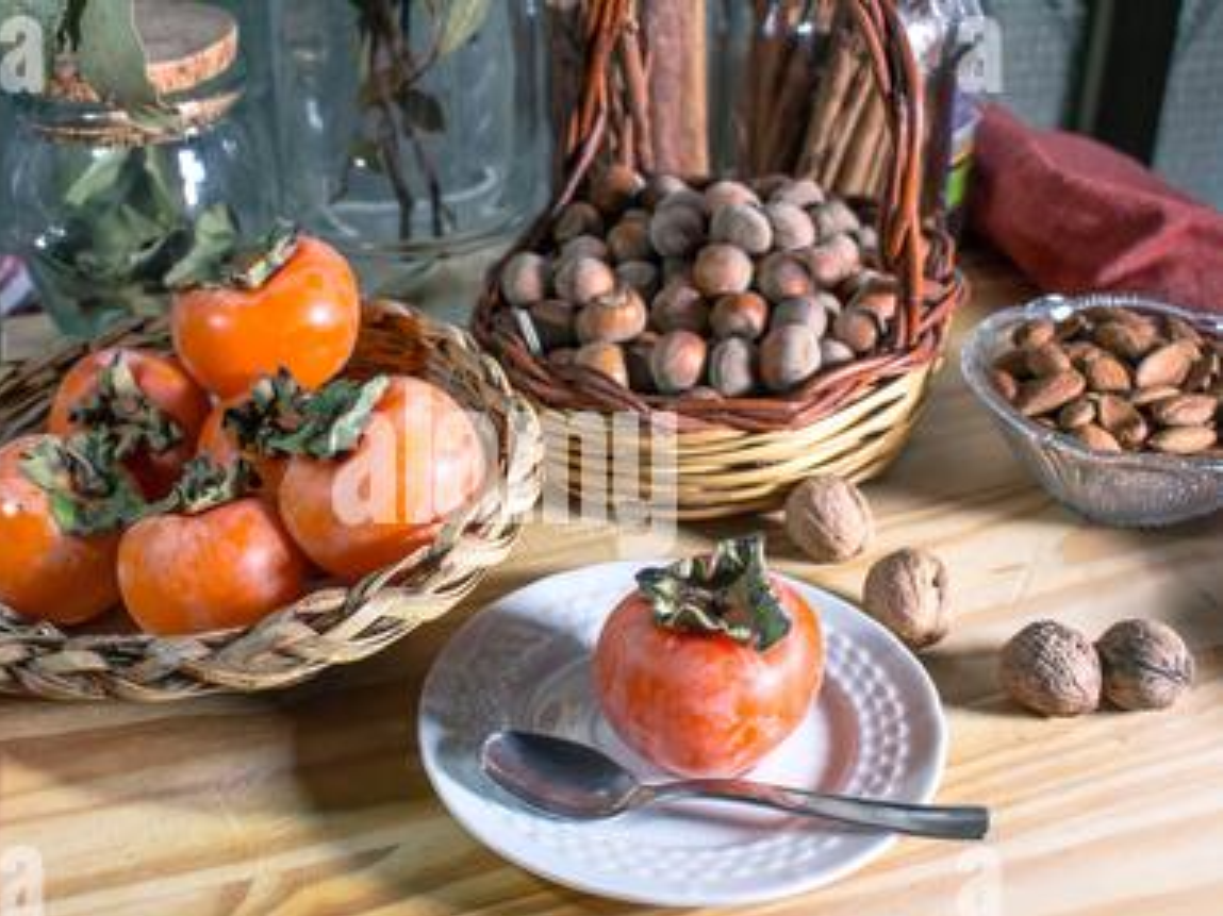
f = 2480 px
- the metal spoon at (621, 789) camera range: 32.2 in
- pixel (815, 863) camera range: 31.3 in
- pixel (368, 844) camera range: 33.0 in
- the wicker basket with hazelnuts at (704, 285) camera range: 39.2 in
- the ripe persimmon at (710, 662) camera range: 31.5 in
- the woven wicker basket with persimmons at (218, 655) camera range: 32.3 in
